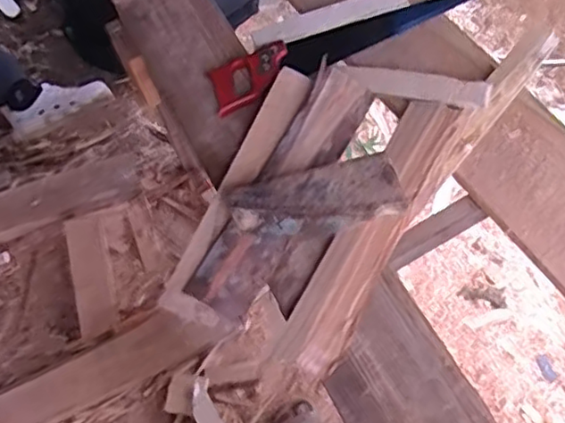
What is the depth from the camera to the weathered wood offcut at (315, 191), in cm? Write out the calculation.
Opposite edges: (233, 210), (396, 173)
Physical size parallel to the image plane ~ 22.3 cm
Apparent size = sqrt((396 - 233)**2 + (210 - 173)**2) = 167 px
Focal length ~ 650 px
Depth = focal length * physical size / apparent size = 650 * 22.3 / 167 = 86.8 cm
